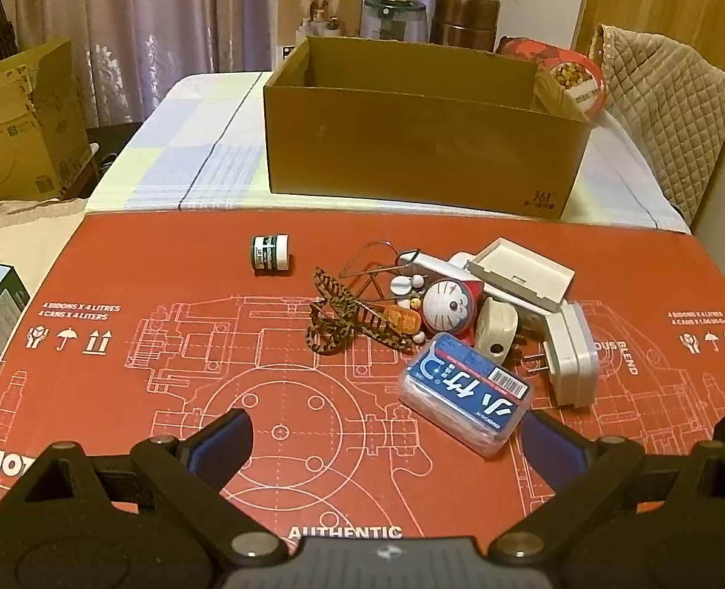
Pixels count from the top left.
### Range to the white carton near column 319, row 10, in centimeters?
58.9 centimeters

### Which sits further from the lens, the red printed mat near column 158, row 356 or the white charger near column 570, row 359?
The red printed mat

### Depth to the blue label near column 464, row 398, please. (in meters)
0.286 meters

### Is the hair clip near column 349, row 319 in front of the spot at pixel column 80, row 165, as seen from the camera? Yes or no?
Yes

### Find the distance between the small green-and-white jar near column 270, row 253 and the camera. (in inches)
15.3 inches

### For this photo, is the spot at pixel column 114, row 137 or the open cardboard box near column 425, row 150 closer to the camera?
The open cardboard box near column 425, row 150

